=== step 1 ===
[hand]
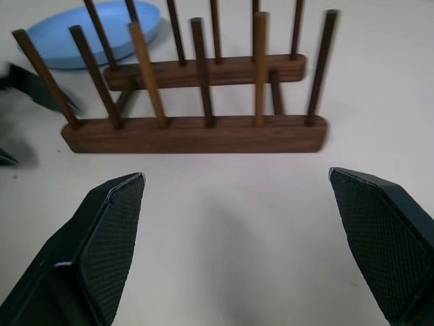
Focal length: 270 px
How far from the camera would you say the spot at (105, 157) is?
approx. 22.7 cm
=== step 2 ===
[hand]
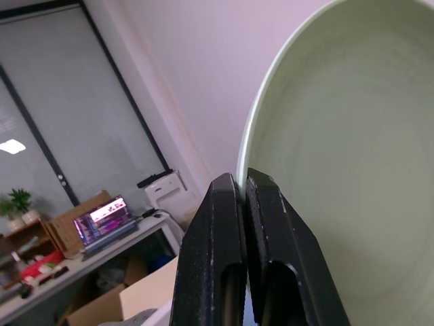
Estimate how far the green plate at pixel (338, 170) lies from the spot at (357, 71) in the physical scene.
approx. 5.3 cm
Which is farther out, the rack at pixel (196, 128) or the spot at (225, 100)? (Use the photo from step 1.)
the spot at (225, 100)
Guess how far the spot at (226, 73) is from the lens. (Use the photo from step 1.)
approx. 27.5 cm
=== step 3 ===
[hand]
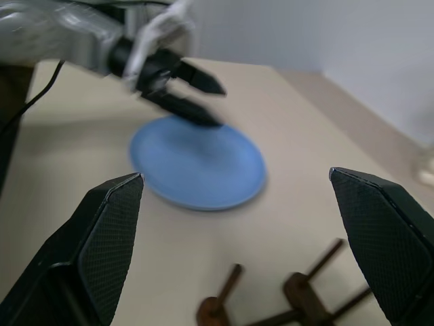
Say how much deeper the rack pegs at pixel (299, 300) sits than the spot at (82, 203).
approx. 18.0 cm
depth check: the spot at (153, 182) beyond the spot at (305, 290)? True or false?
true
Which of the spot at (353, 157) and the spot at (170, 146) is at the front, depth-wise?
the spot at (170, 146)
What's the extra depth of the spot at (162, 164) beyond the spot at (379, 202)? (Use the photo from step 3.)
approx. 29.2 cm
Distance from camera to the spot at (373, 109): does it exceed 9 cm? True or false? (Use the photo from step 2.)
true
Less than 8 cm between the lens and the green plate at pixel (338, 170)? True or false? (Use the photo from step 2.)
false
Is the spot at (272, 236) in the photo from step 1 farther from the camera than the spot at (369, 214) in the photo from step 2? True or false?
true
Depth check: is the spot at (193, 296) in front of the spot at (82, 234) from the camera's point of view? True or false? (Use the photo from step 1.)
false
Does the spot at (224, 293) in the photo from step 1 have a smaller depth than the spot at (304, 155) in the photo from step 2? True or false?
false
